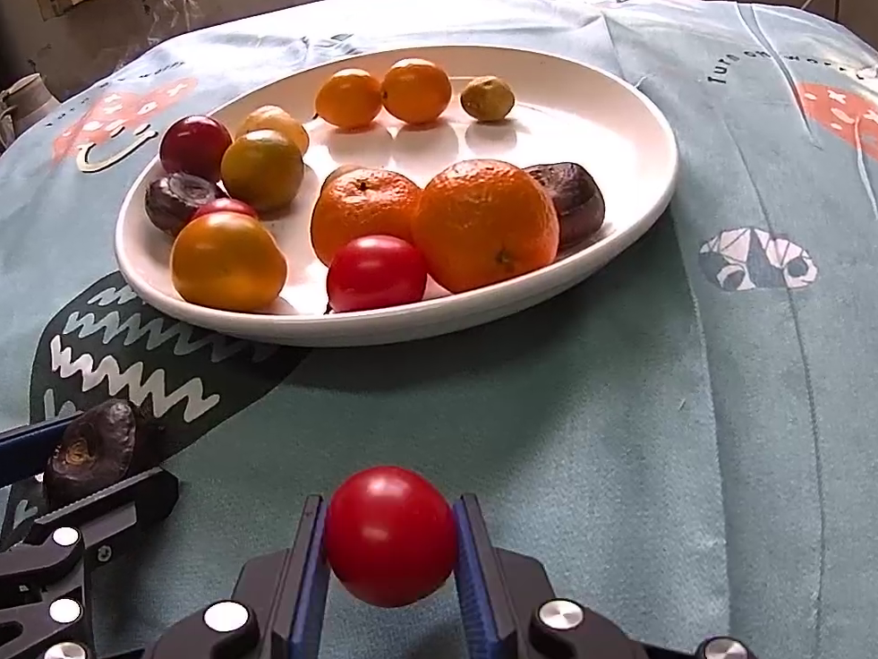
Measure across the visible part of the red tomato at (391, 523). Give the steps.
Physical size ≈ 3.0 cm
Opposite edges: (391, 466), (391, 608)
Size in pixels = 608 - 466 = 142 px
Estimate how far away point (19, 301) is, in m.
0.255
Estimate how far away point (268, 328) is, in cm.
15.4
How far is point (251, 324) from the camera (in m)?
0.155
